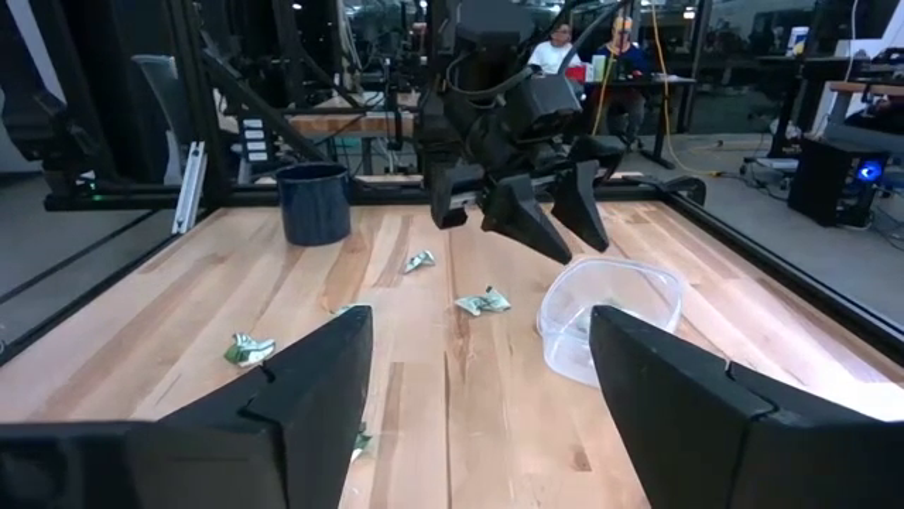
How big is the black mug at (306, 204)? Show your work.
True span ≈ 8.4 cm
Opposite edges: (282, 207), (348, 200)
Apparent span = sqrt((348 - 282)^2 + (207 - 200)^2) = 66 px
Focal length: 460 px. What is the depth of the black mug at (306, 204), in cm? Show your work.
Depth = focal length * true span / apparent span = 460 * 8.4 / 66 = 58.5 cm
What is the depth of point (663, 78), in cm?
356.1
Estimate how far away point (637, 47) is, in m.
3.440
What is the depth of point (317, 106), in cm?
183.4
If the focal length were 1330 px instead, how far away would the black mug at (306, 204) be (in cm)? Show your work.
Depth = focal length * true span / apparent span = 1330 * 8.4 / 66 = 169.3 cm
